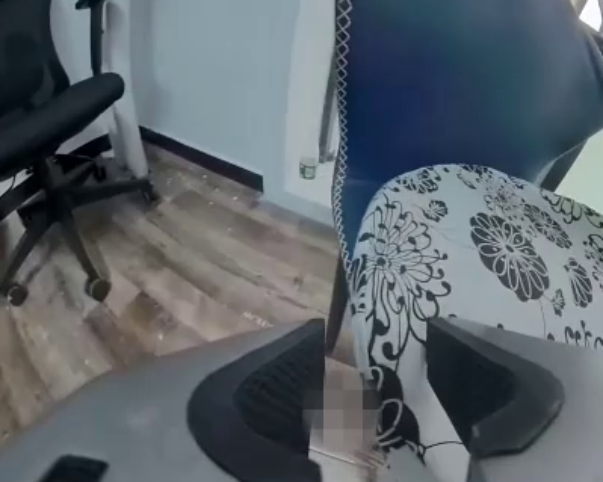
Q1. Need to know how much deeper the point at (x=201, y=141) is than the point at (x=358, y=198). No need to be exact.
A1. The front-to-back separation from the point at (x=358, y=198) back to the point at (x=201, y=141) is 0.66 m.

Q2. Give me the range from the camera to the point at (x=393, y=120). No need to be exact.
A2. The camera's distance to the point at (x=393, y=120) comes out to 0.20 m.

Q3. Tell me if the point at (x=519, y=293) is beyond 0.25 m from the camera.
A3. no

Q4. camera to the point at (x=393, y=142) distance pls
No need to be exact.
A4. Measured from the camera, the point at (x=393, y=142) is 0.22 m away.

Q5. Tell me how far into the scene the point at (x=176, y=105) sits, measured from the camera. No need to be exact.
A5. The point at (x=176, y=105) lies at roughly 0.86 m from the camera.

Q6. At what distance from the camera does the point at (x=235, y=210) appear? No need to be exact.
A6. Relative to the camera, the point at (x=235, y=210) sits at a depth of 0.83 m.

